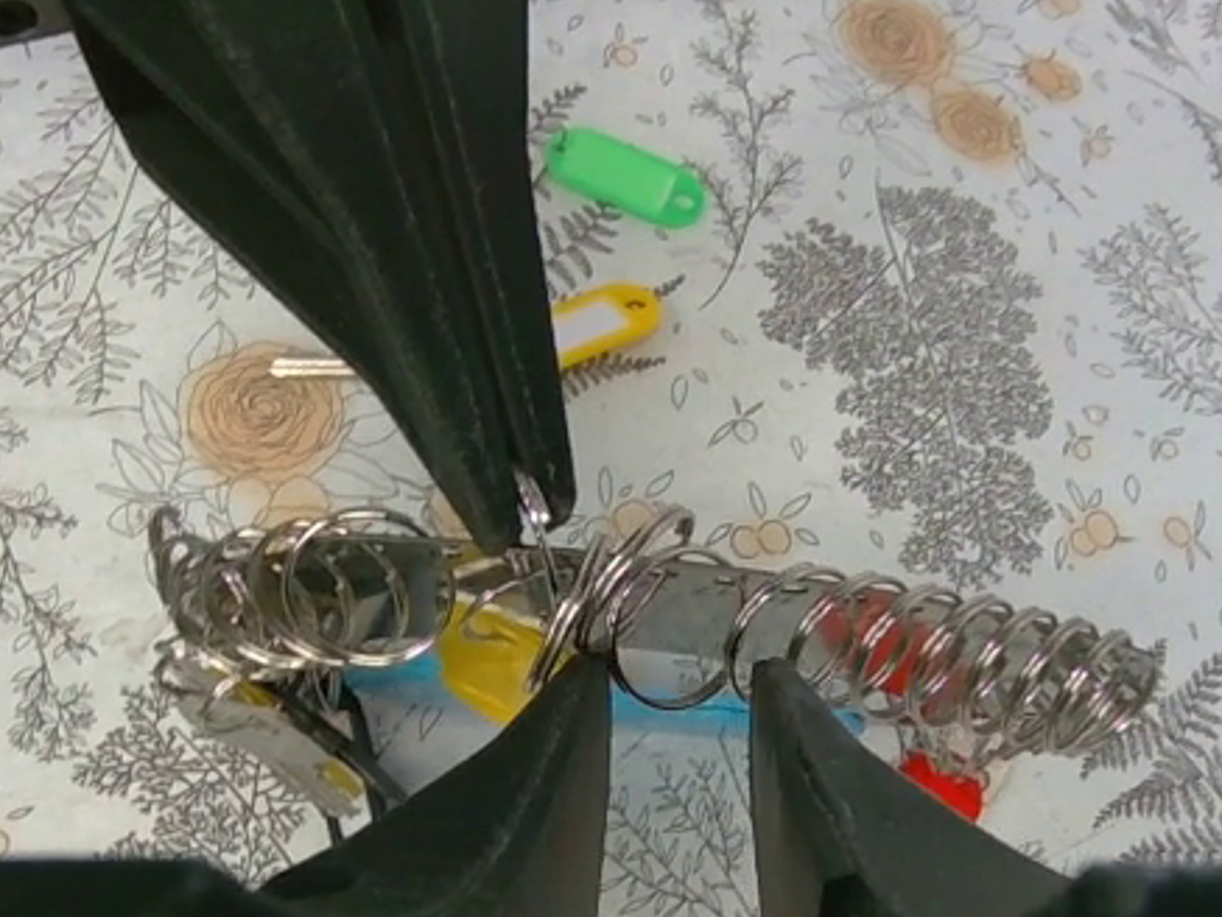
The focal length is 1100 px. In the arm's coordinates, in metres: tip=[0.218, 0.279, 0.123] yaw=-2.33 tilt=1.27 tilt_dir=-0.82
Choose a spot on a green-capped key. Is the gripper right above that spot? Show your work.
Green-capped key: pixel (597, 166)
Spot straight below the gripper: (599, 817)
Error right in the picture ≈ -0.007 m
Error up in the picture ≈ 0.183 m
Picture right, in the arm's axes = (cos(yaw), sin(yaw)) = (cos(-2.33), sin(-2.33)) = (-0.688, -0.725)
Picture up, in the arm's axes = (-sin(yaw), cos(yaw)) = (0.725, -0.688)
Move = error right * picture right + error up * picture up = -0.007 * (-0.688, -0.725) + 0.183 * (0.725, -0.688) = (0.137, -0.121) m
Goal = tip + move = (0.218, 0.279) + (0.137, -0.121) = (0.355, 0.158) m
Distance to move = sqrt(0.137^2 + (-0.121)^2) = 0.183 m
Lined up (within 0.02 m)? 0.183 >= 0.02, so no
